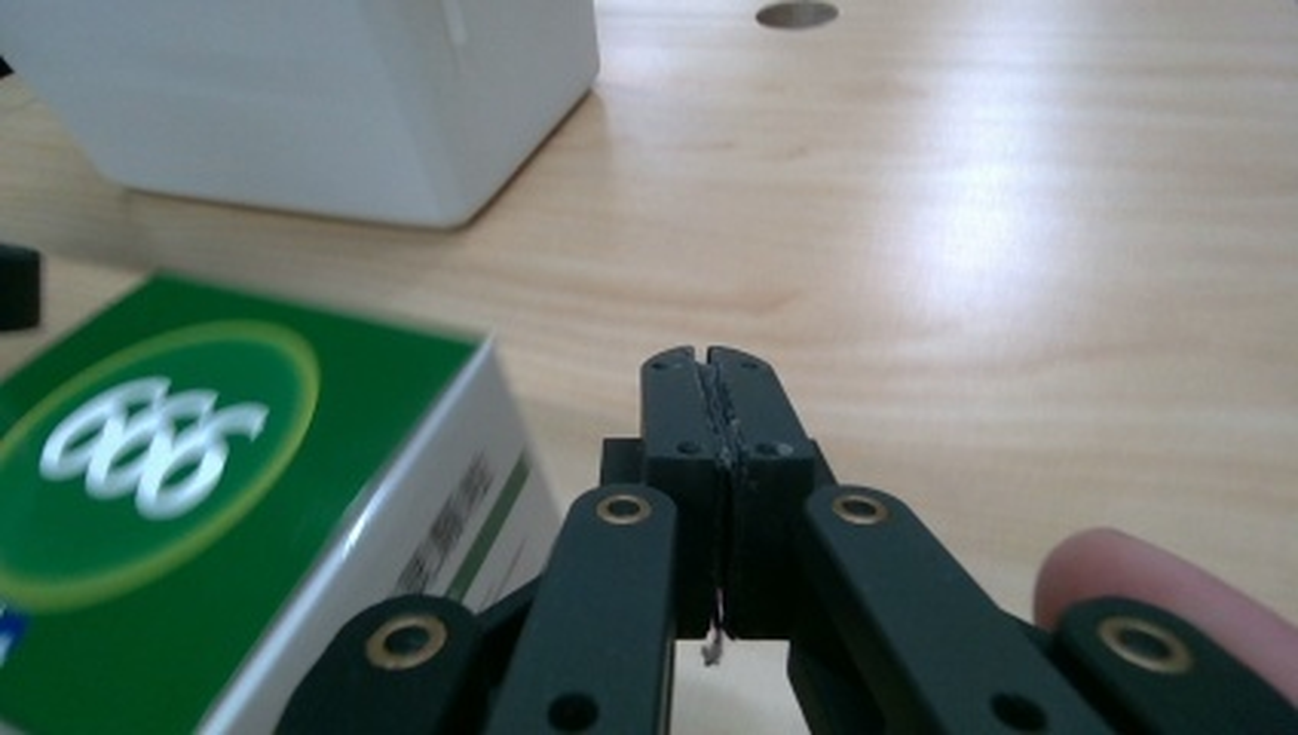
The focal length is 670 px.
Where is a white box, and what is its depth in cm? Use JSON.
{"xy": [310, 93], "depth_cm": 23.5}
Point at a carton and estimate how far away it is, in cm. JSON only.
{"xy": [197, 473], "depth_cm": 9.5}
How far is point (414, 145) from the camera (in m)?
0.237
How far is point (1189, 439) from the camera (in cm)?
16.3
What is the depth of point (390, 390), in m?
0.102
